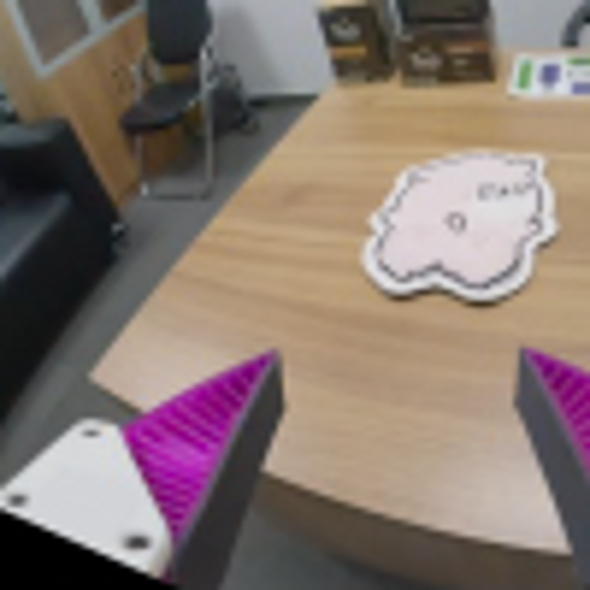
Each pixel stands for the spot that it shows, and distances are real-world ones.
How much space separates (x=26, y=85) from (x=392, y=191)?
1951mm

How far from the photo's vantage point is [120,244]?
6.798 feet

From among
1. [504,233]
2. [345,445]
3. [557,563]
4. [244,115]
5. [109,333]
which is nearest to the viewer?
[557,563]

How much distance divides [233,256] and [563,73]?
1.782ft

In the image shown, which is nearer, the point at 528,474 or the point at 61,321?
the point at 528,474

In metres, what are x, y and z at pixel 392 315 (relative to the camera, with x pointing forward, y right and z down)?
(0.471, 0.088, 0.020)

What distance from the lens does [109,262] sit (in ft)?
6.334

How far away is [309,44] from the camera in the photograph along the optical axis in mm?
2151

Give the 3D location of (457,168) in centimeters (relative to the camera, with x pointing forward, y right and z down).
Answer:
(57.6, 19.1, -14.7)

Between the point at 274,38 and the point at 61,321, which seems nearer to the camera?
the point at 61,321

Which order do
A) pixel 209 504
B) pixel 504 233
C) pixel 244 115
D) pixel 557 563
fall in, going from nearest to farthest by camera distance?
pixel 209 504 → pixel 557 563 → pixel 504 233 → pixel 244 115

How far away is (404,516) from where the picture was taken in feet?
1.121

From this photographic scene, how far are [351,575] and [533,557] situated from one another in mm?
745

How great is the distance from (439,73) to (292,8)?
1645mm

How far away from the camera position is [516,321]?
1.364ft

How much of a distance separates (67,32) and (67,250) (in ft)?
3.187

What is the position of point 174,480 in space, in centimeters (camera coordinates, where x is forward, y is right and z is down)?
(10.1, -2.6, 4.0)

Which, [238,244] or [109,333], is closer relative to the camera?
[238,244]

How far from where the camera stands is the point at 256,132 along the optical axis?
7.785ft

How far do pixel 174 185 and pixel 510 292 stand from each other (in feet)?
6.689

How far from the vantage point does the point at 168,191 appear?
224.7 centimetres

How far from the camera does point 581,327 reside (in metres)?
0.385

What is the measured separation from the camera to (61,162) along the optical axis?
5.436ft
